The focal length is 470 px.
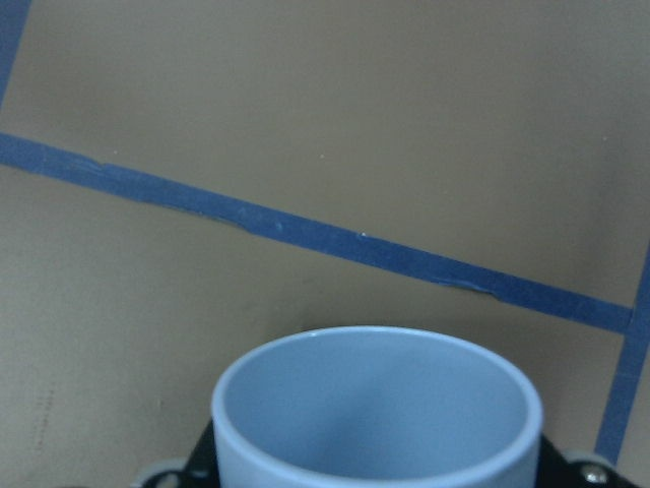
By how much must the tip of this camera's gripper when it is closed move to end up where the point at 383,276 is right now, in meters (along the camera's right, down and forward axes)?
(0.007, -0.047, 0.001)

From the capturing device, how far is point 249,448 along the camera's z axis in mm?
115

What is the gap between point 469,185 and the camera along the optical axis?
0.535 feet

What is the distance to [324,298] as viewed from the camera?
160 mm

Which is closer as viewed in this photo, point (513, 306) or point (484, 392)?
point (484, 392)

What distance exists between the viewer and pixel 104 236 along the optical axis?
0.504 ft

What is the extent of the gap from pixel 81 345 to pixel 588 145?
7.31 inches

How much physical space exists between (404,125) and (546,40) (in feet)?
0.193

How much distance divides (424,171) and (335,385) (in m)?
0.077

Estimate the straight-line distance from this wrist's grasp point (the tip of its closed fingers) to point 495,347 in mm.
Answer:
52

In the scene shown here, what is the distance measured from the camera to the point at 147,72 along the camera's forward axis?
0.504 feet

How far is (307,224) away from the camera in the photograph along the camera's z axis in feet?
0.521

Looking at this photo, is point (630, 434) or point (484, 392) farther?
point (630, 434)

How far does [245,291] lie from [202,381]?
33 millimetres

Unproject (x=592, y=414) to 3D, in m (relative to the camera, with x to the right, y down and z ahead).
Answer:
(0.096, 0.061, 0.169)

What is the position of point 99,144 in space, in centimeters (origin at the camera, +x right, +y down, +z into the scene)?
(-7.4, -3.3, 15.3)

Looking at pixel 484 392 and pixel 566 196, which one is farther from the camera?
pixel 566 196

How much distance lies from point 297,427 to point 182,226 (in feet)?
0.243

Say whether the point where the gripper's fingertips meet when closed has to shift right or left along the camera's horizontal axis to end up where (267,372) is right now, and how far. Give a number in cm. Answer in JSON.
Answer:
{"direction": "left", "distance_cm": 3.0}

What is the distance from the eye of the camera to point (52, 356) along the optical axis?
15.3 cm

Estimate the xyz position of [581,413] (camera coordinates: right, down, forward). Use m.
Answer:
(0.091, 0.060, 0.168)

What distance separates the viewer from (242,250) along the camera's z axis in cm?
15.7

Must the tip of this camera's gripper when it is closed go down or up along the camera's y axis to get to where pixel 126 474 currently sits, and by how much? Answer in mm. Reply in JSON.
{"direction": "down", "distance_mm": 18}

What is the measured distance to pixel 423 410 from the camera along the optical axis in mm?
145

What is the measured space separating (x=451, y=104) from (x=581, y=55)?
0.050m
